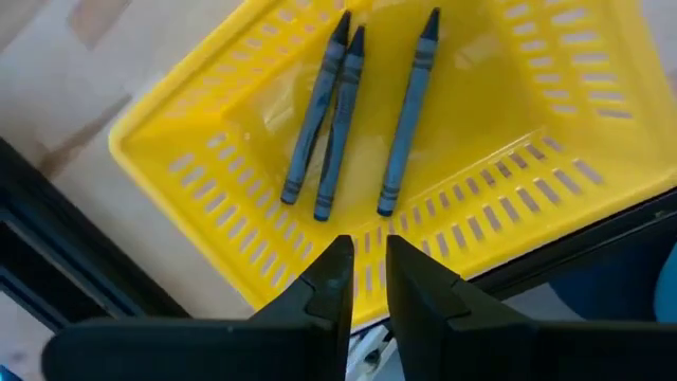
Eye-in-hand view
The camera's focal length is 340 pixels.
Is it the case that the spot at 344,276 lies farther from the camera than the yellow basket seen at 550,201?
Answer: Nope.
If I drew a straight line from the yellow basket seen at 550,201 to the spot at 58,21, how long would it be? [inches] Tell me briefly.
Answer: Approximately 9.0in.
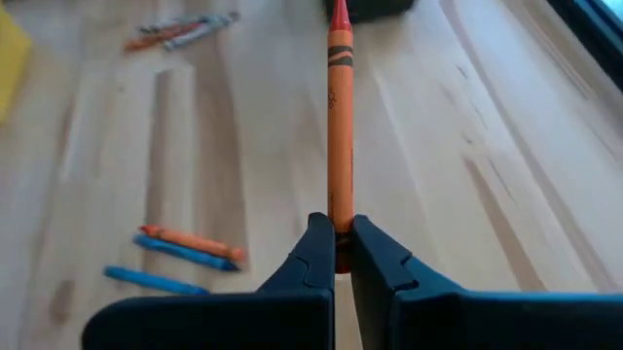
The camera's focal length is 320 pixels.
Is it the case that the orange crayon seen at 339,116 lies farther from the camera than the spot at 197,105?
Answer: Nope.
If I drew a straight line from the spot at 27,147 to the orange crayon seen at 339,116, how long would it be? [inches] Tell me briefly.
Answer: Approximately 14.7in.
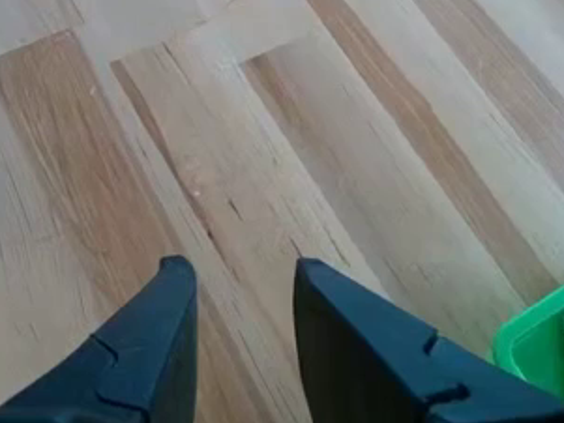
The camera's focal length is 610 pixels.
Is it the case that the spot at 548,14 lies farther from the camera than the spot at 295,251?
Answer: Yep.
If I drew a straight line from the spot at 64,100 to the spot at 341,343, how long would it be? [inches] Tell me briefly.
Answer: Approximately 6.9in.
